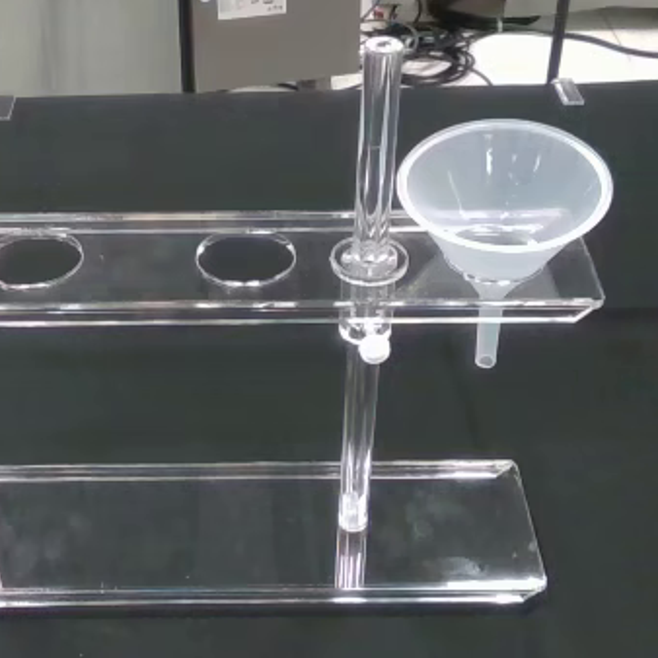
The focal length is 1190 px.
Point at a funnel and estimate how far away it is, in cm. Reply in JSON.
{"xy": [505, 201], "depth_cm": 54.4}
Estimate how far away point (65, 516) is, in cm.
66.5
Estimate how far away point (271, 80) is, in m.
2.047
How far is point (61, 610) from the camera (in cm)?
61.7
